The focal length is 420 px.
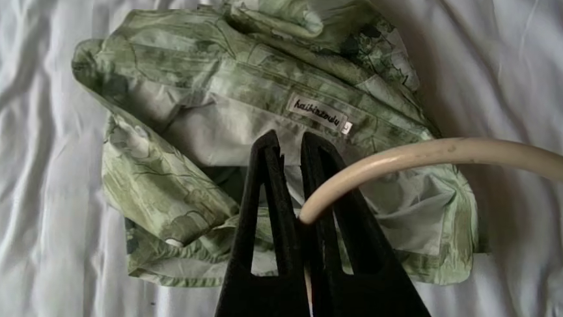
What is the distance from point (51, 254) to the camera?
0.413 m

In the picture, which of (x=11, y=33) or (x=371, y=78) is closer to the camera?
(x=371, y=78)

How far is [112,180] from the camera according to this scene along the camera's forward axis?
0.378m

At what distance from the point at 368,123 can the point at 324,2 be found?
105 mm

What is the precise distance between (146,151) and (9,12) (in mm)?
214

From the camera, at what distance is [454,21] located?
40.3 cm

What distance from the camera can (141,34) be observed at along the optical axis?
0.341 metres

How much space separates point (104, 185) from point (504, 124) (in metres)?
0.381

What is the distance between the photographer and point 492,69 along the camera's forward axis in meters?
0.403

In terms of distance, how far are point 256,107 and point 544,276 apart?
12.35 inches

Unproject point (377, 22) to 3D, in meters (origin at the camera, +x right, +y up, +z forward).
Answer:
(0.080, 0.115, 0.357)

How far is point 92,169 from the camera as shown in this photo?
41.6 centimetres

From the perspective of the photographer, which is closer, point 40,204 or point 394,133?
point 394,133

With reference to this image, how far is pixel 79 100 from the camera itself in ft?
1.357

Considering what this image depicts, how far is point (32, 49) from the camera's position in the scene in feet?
1.345

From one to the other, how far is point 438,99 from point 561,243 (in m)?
0.177

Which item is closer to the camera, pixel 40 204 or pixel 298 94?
pixel 298 94

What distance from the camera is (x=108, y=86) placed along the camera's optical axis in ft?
1.137

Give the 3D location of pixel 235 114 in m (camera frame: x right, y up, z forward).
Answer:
(-0.040, 0.038, 0.356)

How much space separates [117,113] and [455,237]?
12.32 inches

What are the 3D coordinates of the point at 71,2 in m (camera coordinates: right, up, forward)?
(-0.211, 0.157, 0.408)
